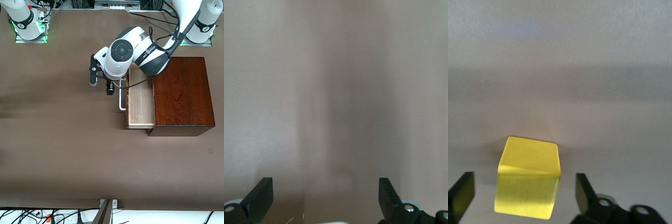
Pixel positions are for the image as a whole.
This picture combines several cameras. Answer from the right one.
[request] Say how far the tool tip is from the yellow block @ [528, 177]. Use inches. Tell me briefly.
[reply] Distance from the claw tips to the yellow block @ [528, 177] is estimated at 0.8 in.
